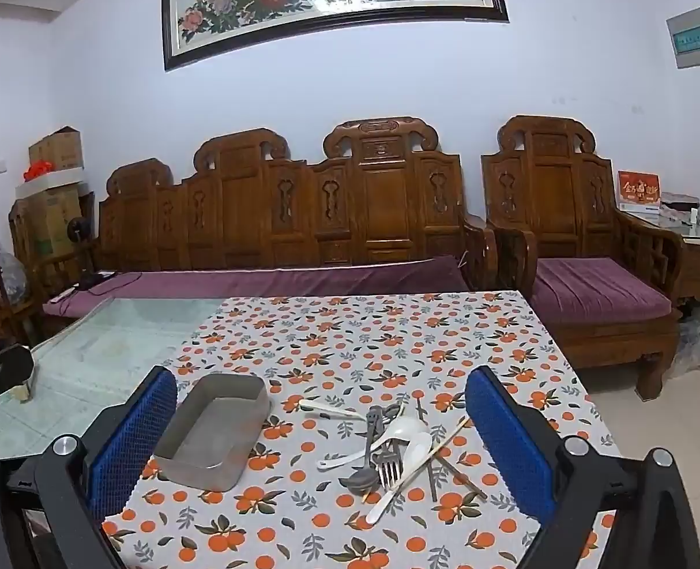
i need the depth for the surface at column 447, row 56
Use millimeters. 1346 mm
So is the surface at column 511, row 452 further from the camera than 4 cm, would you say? yep
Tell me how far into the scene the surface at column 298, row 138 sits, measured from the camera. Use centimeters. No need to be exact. 159 cm
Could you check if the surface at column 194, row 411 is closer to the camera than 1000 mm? yep
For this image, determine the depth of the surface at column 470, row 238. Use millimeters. 1260 mm
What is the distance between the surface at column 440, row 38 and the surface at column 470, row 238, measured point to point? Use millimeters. 962 mm
